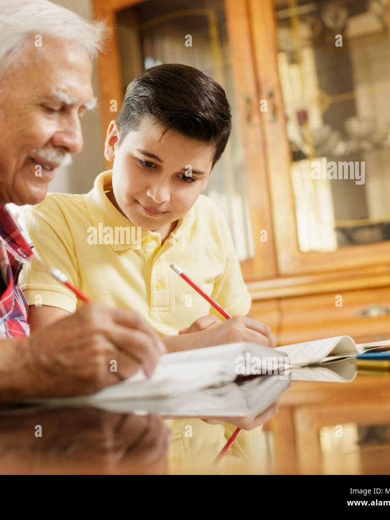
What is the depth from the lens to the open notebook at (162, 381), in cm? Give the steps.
Edge pixels: (38, 402), (287, 362)
Actual span across the view ≈ 27.6 cm
Span in pixels = sqrt((287 - 38)^2 + (402 - 362)^2) = 252 px
Focal length ≈ 630 px
Depth = focal length * actual span / span in pixels = 630 * 27.6 / 252 = 69.0 cm
